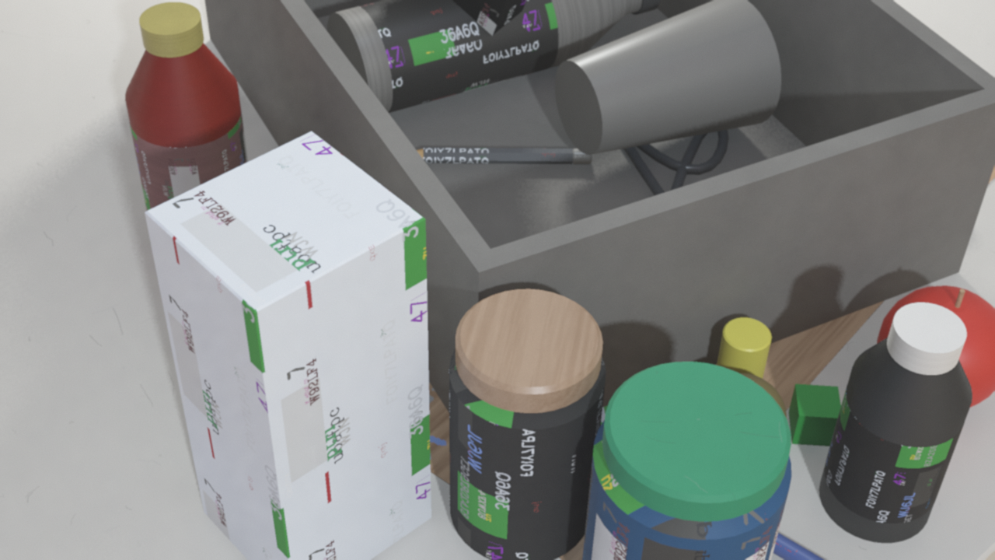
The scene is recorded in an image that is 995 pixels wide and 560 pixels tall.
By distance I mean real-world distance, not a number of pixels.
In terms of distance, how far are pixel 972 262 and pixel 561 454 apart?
331 mm

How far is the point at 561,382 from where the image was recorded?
552 millimetres

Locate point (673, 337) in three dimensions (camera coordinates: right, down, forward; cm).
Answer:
(8.7, 2.9, 69.1)

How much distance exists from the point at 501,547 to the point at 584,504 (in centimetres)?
4.1

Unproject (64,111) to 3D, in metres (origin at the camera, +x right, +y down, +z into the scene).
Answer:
(-0.270, -0.105, 0.873)

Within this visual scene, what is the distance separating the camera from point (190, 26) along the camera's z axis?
68.5cm

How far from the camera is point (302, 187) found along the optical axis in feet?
1.757

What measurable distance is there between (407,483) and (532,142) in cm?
29.9

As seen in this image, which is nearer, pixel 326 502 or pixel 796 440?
pixel 326 502

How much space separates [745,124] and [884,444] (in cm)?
28.6

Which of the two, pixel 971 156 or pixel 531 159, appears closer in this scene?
pixel 971 156

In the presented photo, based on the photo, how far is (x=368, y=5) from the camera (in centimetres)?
84.2

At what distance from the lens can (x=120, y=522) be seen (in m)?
0.644

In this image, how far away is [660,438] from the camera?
0.535 m

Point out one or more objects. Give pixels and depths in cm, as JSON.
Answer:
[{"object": "pencil", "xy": [504, 155], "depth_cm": 83.2}, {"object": "jar", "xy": [524, 424], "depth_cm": 56.0}]

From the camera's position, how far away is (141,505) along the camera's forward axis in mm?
651

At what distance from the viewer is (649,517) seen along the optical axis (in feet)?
1.737

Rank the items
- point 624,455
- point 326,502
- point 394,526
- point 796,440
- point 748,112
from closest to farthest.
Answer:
1. point 624,455
2. point 326,502
3. point 394,526
4. point 796,440
5. point 748,112
